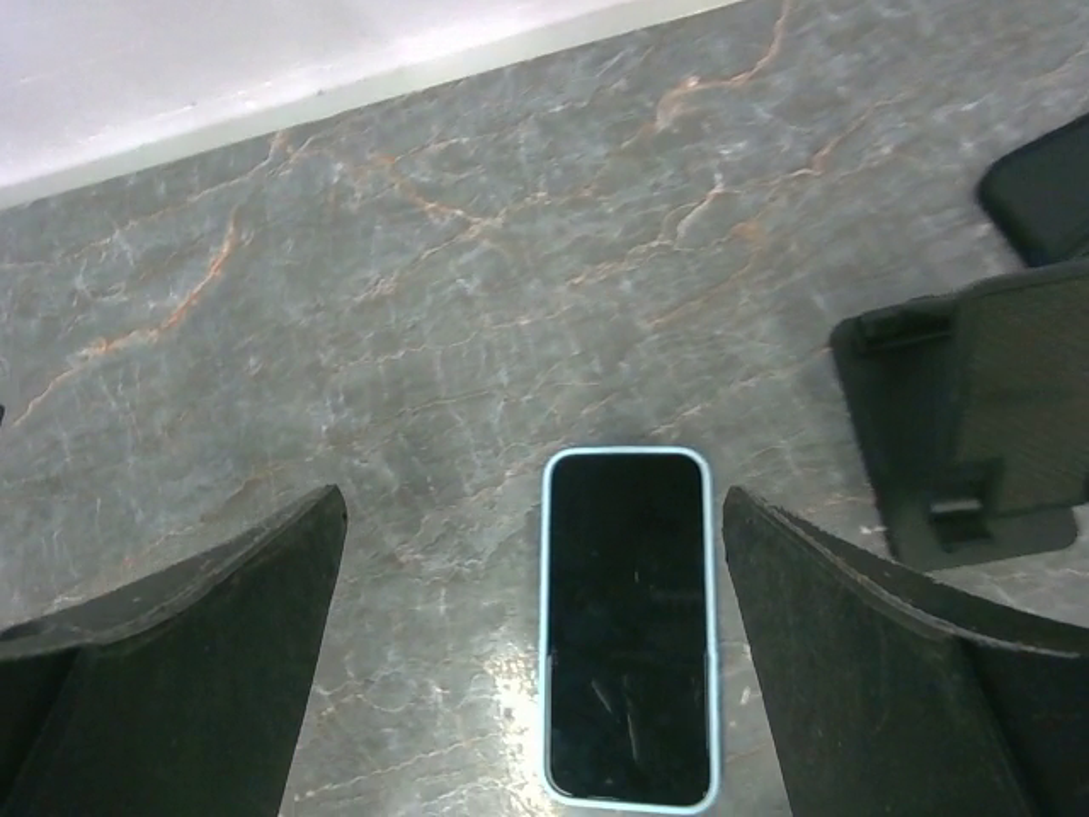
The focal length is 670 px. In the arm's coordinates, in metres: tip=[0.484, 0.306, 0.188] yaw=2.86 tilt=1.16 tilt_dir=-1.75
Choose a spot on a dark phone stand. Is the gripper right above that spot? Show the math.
Dark phone stand: pixel (965, 383)
Spot straight below the gripper: (615, 552)
Gap right in the image ~ 0.117 m
Gap up in the image ~ 0.039 m
Image right, in the arm's axes = (cos(yaw), sin(yaw)) = (cos(2.86), sin(2.86)) = (-0.961, 0.278)
Image up, in the arm's axes = (-sin(yaw), cos(yaw)) = (-0.278, -0.961)
Move = gap right * image right + gap up * image up = 0.117 * (-0.961, 0.278) + 0.039 * (-0.278, -0.961) = (-0.123, -0.005) m
Target = tip + move = (0.484, 0.306) + (-0.123, -0.005) = (0.361, 0.301) m
Distance to move = sqrt((-0.123)**2 + (-0.005)**2) = 0.123 m
Lined up (within 0.02 m)? 0.123 >= 0.02, so no
